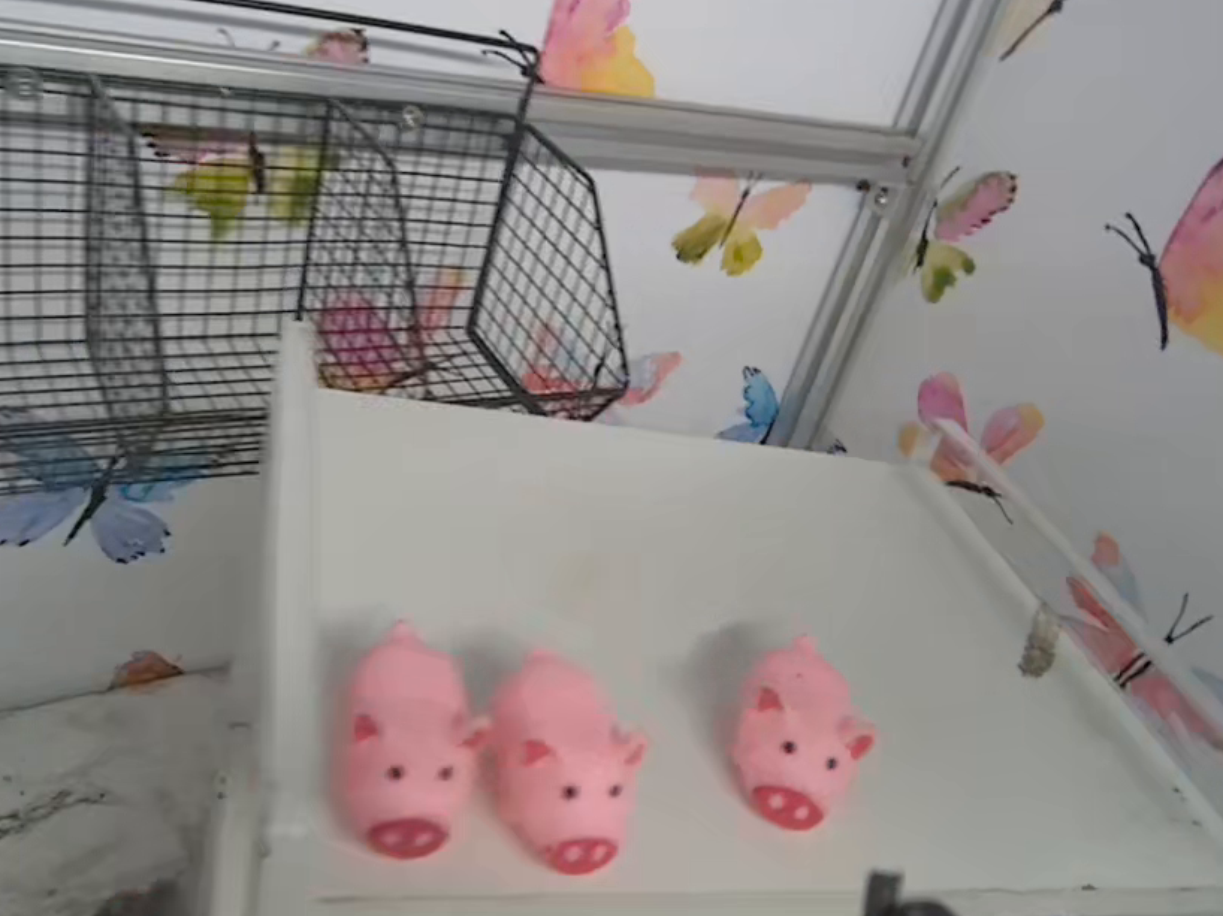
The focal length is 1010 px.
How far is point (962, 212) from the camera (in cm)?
72.8
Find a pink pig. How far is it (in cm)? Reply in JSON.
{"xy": [571, 756], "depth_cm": 22.8}
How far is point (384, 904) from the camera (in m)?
0.216
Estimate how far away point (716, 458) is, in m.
0.403
